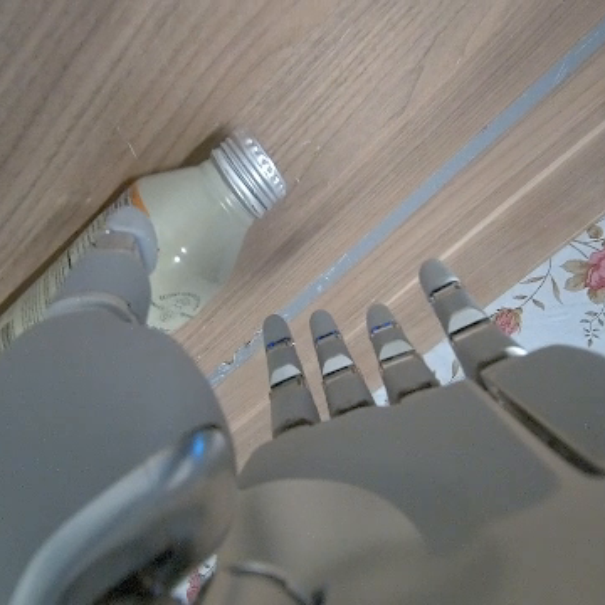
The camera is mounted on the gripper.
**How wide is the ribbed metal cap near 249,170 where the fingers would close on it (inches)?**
About 0.9 in

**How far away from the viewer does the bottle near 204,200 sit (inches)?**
About 6.7 in

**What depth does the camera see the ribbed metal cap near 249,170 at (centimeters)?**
About 17.2 cm

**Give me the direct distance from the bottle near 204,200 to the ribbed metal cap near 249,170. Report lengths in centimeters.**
About 2.4 cm

